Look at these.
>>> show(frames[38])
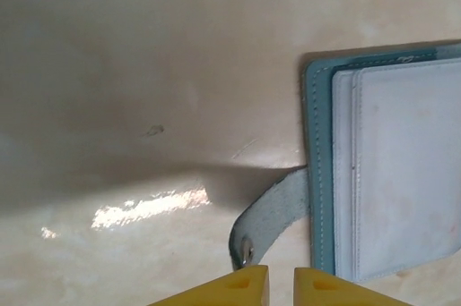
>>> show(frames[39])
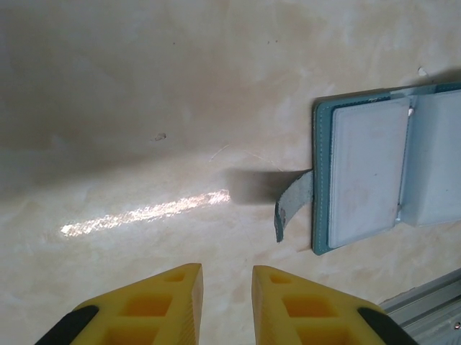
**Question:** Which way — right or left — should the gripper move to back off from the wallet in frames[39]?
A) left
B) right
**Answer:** A) left

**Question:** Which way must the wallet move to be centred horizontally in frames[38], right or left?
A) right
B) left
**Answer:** B) left

